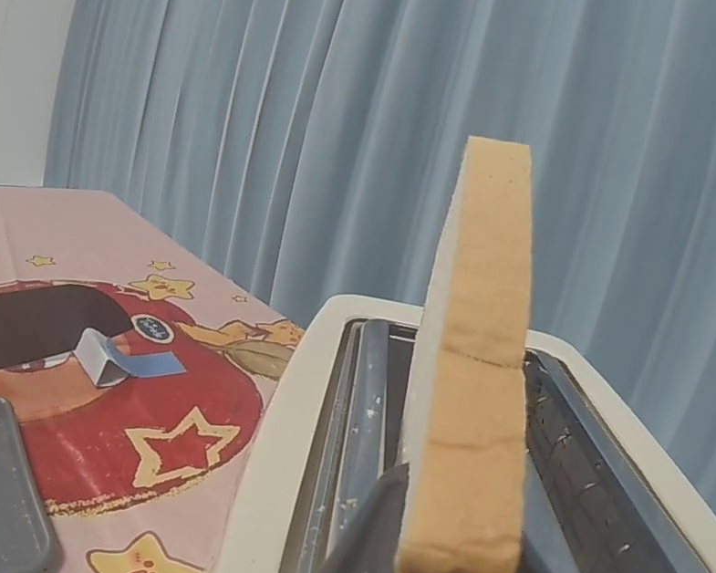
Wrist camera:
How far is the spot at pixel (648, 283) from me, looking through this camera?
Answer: Maybe 0.728 metres.
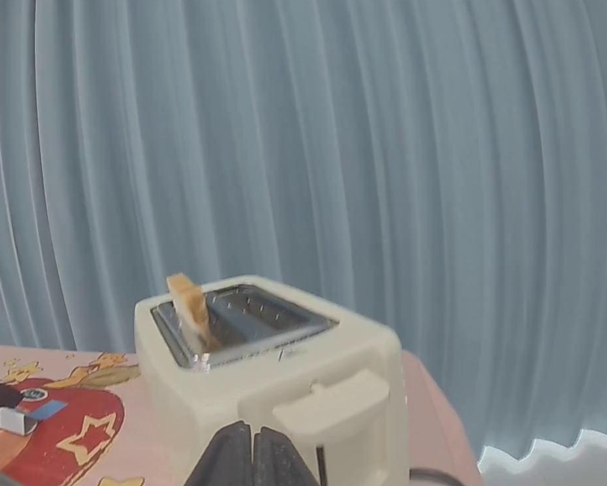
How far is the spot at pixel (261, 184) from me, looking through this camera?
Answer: Maybe 0.951 metres.
